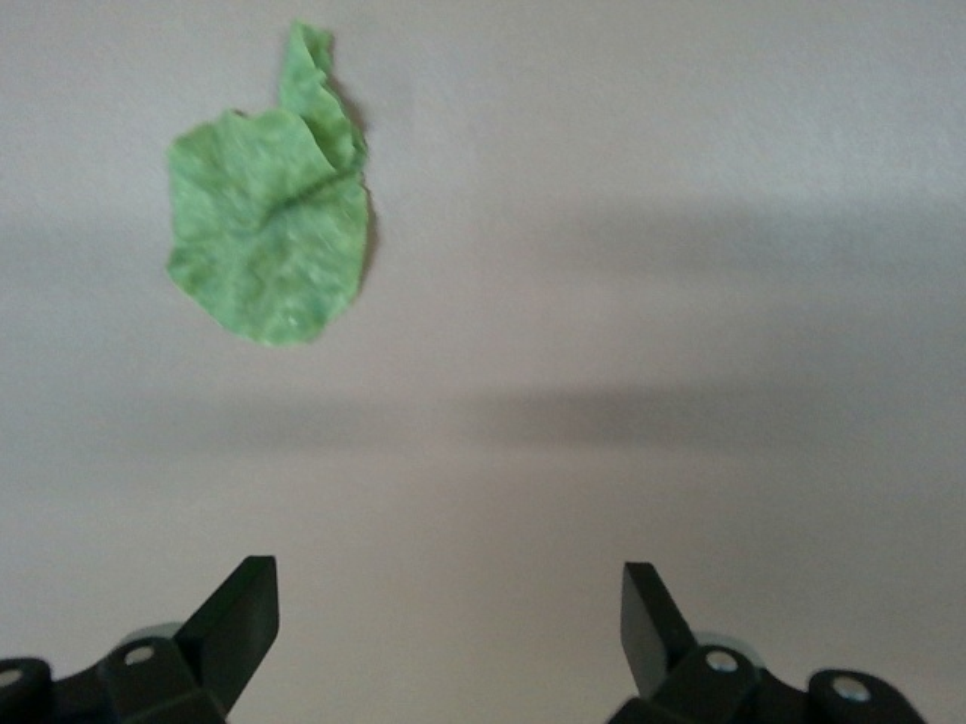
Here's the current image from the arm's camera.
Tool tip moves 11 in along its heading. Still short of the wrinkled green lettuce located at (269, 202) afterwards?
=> No
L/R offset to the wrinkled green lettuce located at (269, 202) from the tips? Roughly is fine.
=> 9 cm left
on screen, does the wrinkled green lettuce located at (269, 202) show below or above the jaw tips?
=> Above
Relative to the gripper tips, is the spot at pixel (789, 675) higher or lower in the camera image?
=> Lower
